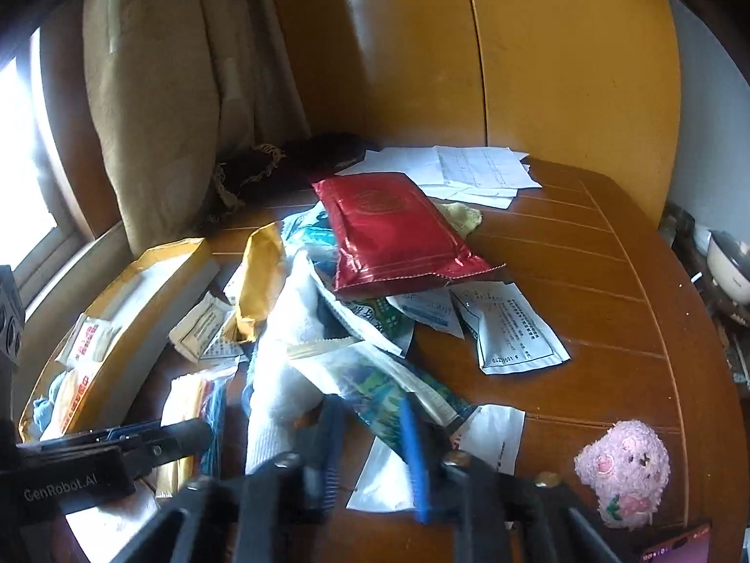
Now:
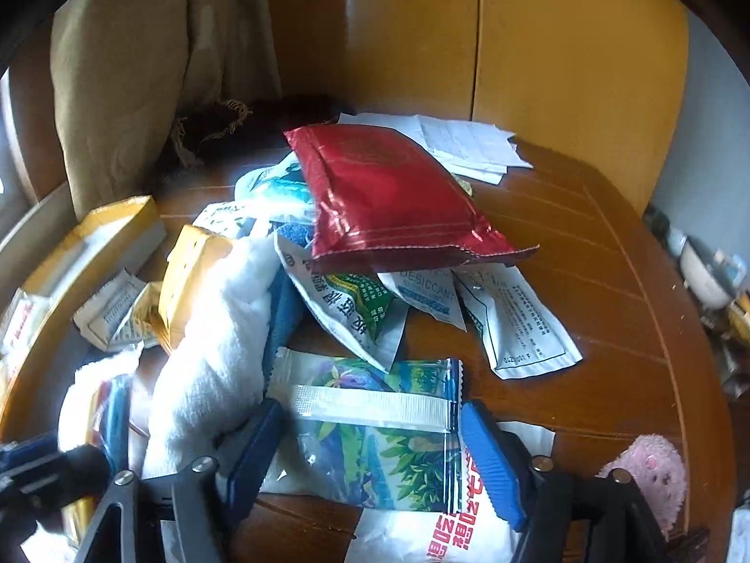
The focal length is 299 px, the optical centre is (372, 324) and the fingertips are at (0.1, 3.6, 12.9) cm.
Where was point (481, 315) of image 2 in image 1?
[475, 325]
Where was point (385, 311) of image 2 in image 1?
[397, 320]
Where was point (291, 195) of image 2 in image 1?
[322, 239]
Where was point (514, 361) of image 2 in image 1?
[502, 361]
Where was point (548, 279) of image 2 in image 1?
[546, 290]
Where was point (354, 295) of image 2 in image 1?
[373, 307]
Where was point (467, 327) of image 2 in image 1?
[465, 335]
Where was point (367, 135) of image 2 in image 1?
[378, 185]
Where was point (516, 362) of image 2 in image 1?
[504, 362]
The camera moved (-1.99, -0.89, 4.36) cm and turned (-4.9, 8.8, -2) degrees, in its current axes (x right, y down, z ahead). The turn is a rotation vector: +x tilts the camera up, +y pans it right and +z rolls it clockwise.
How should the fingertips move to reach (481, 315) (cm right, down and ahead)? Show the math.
Match in image 1: (475, 325)
Lens distortion: small
Corrected for the turn = (475, 325) rotated by (4.9, -8.8, 2) degrees = (426, 302)
Shift in x = 426 − 481 = -55 px
Pixels from centre = 426 − 372 = 54 px
Depth = (focal length × move right − pixels from centre × move ahead) ÷ shift = (299 × (-1.99) − 54 × 4.36) ÷ (-55) = (-595.01 − 235.44) ÷ (-55) = -830.45 ÷ (-55) = 15.1 cm
Right of the camera ≈ 5.8 cm
Down from the camera ≈ -0.5 cm
Offset = (right, down, depth) − fingertips = (5.8, -0.5, 15.1) − (0.1, 3.6, 12.9) = (5.7, -4.1, 2.2) cm
Is that point where the fingertips would close? no
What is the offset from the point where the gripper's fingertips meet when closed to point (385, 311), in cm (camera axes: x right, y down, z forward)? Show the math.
Match in image 1: (397, 320)
Lens distortion: small
Corrected for the turn = (397, 320) rotated by (4.9, -8.8, 2) degrees = (352, 294)
Shift in x = 352 − 385 = -33 px
Pixels from centre = 352 − 372 = -20 px
Depth = (focal length × move right − pixels from centre × move ahead) ÷ shift = (299 × (-1.99) − (-20) × 4.36) ÷ (-33) = (-595.01 − (-87.2)) ÷ (-33) = -507.81 ÷ (-33) = 15.4 cm
Right of the camera = (x − centre x) × depth ÷ focal length = (385 − 372) × 15.4 ÷ 299 = 0.7 cm
Down from the camera = (y − centre y) × depth ÷ focal length = (311 − 324) × 15.4 ÷ 299 = -0.7 cm
Offset = (right, down, depth) − fingertips = (0.7, -0.7, 15.4) − (0.1, 3.6, 12.9) = (0.6, -4.3, 2.5) cm
Is that point where the fingertips would close? no
